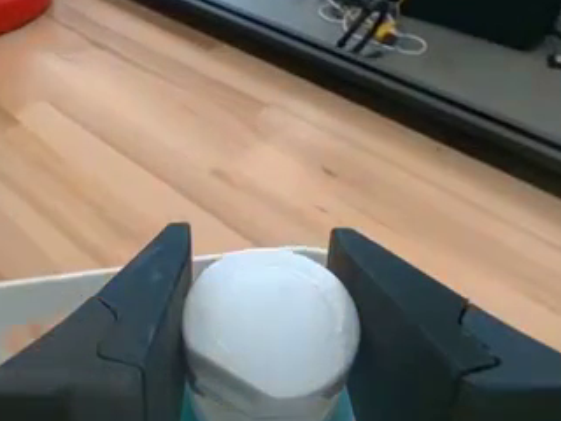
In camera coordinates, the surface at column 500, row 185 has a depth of twelve inches.
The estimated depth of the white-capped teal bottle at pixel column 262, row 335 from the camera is three inches.
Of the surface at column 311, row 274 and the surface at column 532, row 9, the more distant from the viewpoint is the surface at column 532, row 9.
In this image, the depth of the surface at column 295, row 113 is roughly thirteen inches.
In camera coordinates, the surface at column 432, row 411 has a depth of three inches.
